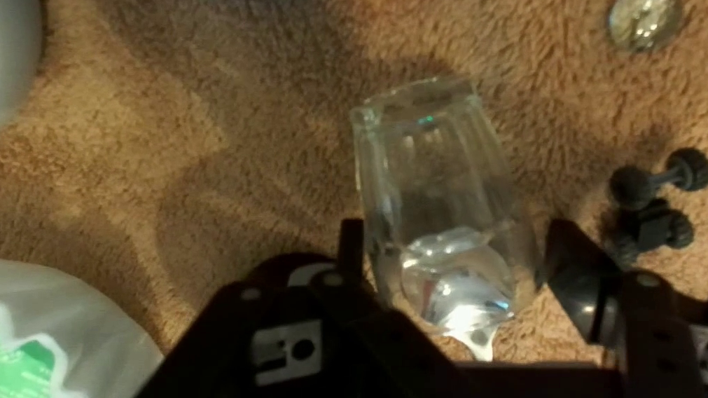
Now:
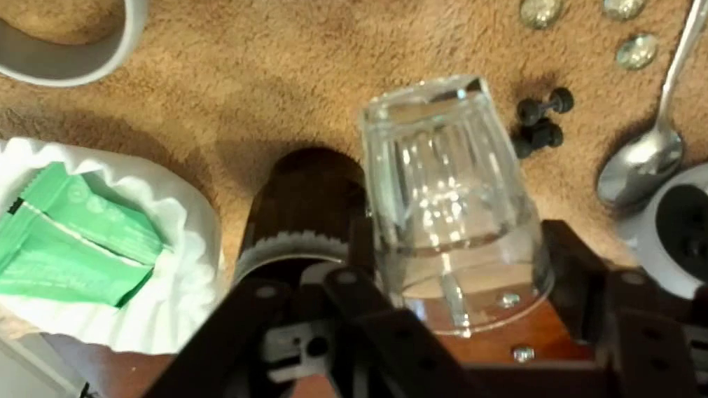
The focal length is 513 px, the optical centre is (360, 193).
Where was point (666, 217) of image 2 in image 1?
out of view
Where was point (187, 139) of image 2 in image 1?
[118, 241]
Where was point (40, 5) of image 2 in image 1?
out of view
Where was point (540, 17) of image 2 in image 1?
[643, 31]
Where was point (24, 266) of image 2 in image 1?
out of view
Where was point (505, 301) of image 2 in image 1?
out of view
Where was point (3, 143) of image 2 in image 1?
out of view
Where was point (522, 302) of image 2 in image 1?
moved
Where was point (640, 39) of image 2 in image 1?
out of view
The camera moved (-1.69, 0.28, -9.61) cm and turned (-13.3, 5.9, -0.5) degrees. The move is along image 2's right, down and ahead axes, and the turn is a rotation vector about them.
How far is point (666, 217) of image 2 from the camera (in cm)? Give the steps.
Same point in image 1: out of view, so can't triangulate
Depth ≈ 28.6 cm
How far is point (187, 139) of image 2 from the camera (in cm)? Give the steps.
Same point in image 1: (118, 241)
Lens distortion: small
Without the rotation = (118, 241) rotated by (13.3, -5.9, 0.5) degrees = (48, 118)
Disparity in x = 48 - 187 = -139 px
Pixels from centre = 48 - 360 = -312 px
Depth = (focal length · move right - pixels from centre · move ahead) / disparity = (513 · (-1.69) - (-312) · (-9.61)) / (-139) = (-866.97 - 2998.32) / (-139) = -3865.29 / (-139) = 27.8 cm
